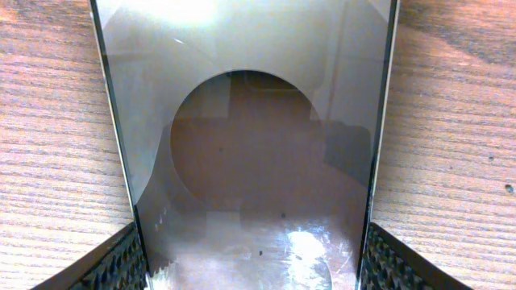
What lateral and vertical jog brings the TCP onto the line toward the phone in centimetres?
left: 0.2 cm, up: 5.7 cm
